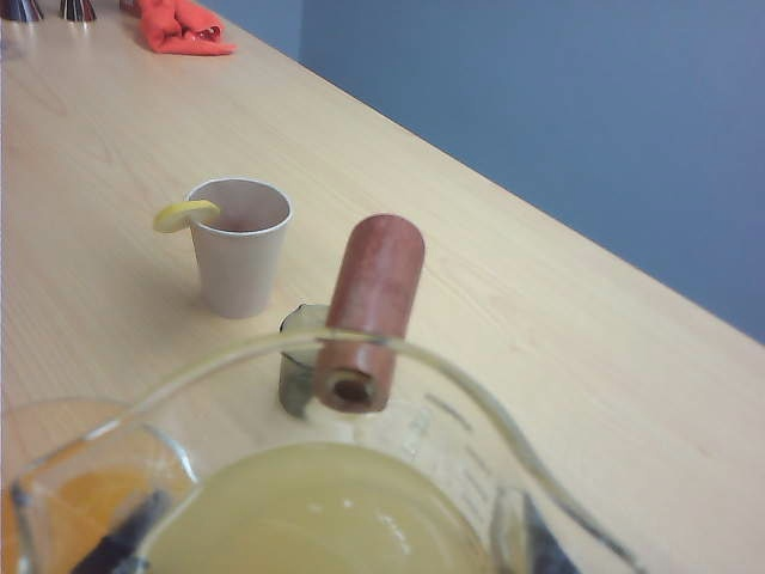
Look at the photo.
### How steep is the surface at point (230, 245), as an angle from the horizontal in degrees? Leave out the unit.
81

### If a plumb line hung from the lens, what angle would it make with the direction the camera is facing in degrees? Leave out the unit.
50

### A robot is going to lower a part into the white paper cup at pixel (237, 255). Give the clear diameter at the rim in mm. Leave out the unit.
68

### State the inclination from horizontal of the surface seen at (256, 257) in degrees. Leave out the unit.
82

